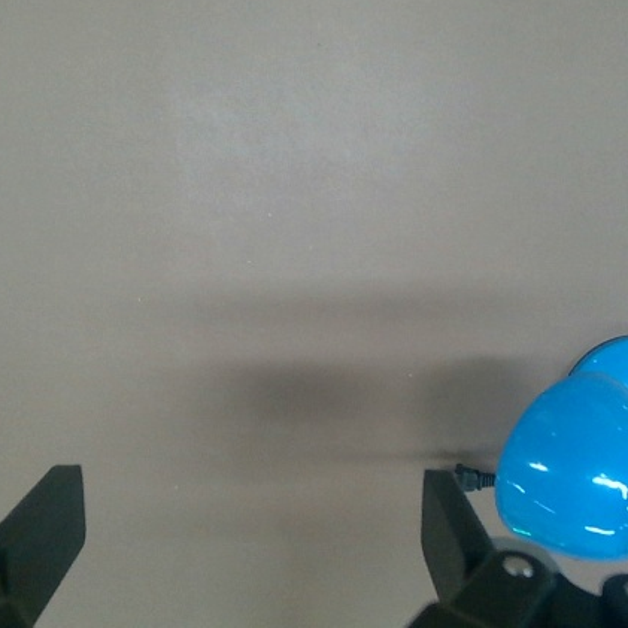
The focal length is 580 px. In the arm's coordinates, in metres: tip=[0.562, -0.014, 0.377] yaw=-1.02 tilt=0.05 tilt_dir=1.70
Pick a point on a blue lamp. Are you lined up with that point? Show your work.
Blue lamp: at (594, 485)
Where the gripper would land: (300, 297)
Error right in the image ≈ 0.167 m
Error up in the image ≈ -0.073 m
Image right, in the arm's axes = (cos(yaw), sin(yaw)) = (cos(-1.02), sin(-1.02)) = (0.523, -0.852)
Image up, in the arm's axes = (-sin(yaw), cos(yaw)) = (0.852, 0.523)
Move = error right × image right + error up × image up = 0.167 × (0.523, -0.852) + (-0.073) × (0.852, 0.523) = (0.025, -0.180) m
Target = tip + move = (0.562, -0.014) + (0.025, -0.180) = (0.587, -0.194) m
Distance to move = √(0.025² + (-0.180)²) = 0.182 m
Lined up (within 0.02 m)? 0.182 ≥ 0.02, so no
